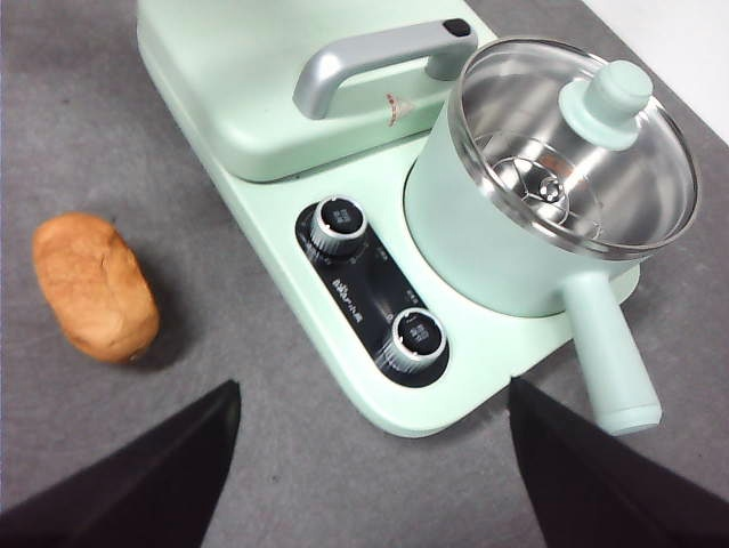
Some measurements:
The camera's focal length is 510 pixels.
Input: Is the surface at (x=626, y=513) nearer to the point the photo was taken from than the surface at (x=9, y=167)? (yes/no)
Output: Yes
Input: Under 40 centimeters from the camera, the surface at (x=426, y=460)? (yes/no)
Output: Yes
Input: Camera distance of the surface at (x=707, y=43), in centimetres?
Output: Around 59.0 centimeters
Input: Could you estimate how far the surface at (x=461, y=524) is from the camera, in centimetres?
Output: Around 32.1 centimeters
Input: For this image, determine the depth of the surface at (x=664, y=262). (in centimetres)
Output: Around 48.5 centimeters
